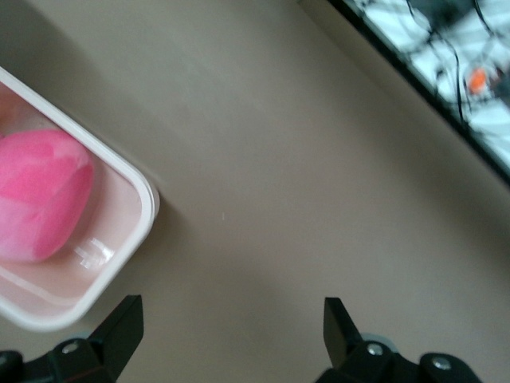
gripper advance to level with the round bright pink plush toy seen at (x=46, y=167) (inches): 11
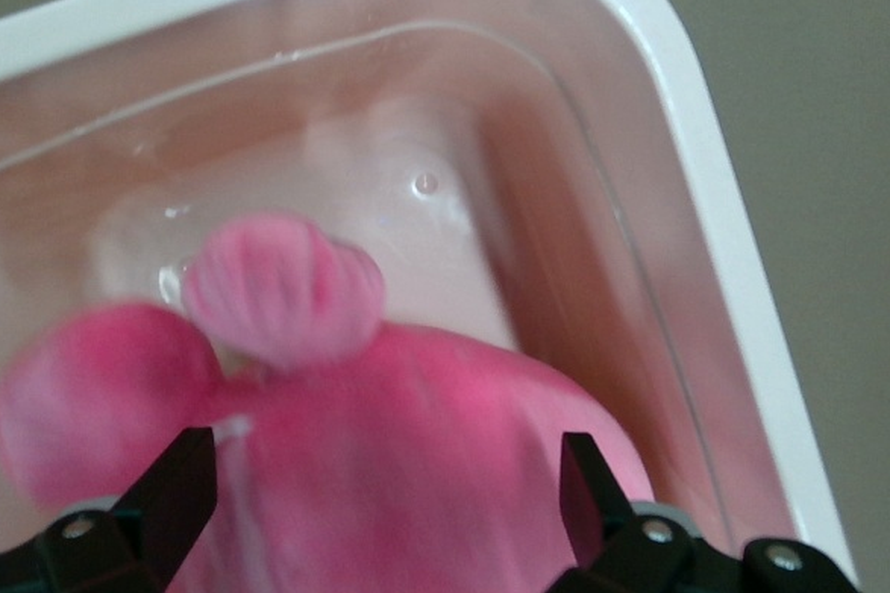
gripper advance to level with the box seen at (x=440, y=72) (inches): 4
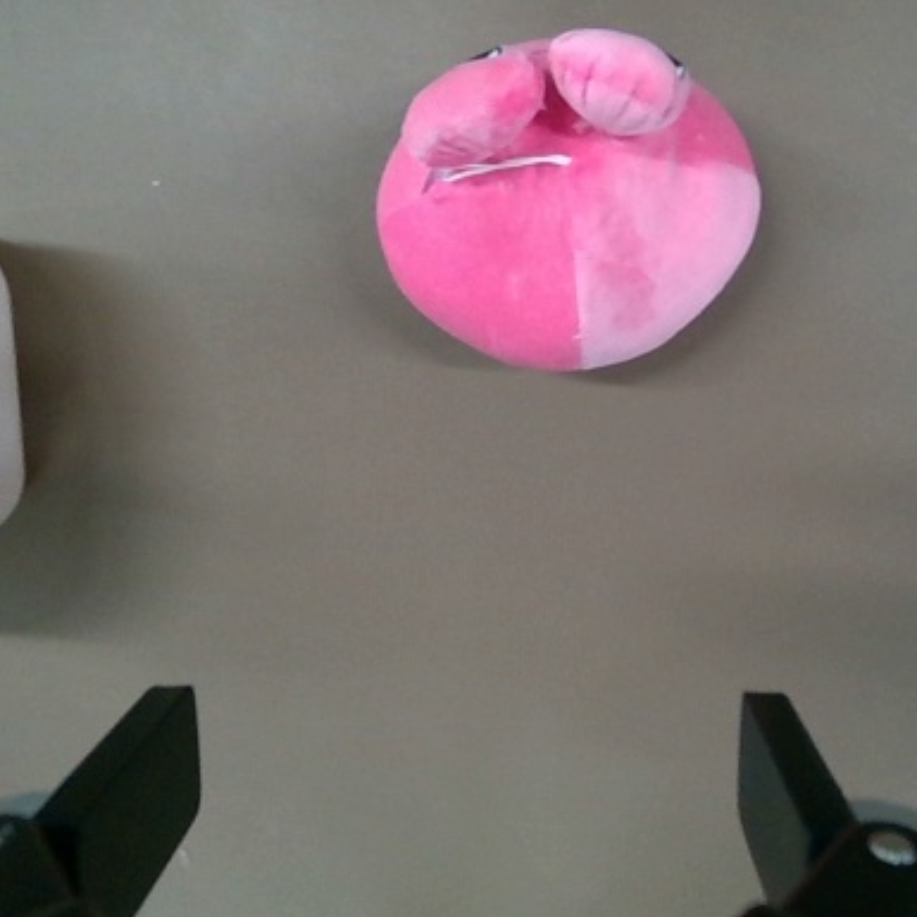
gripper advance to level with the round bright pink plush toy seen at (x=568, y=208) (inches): 9
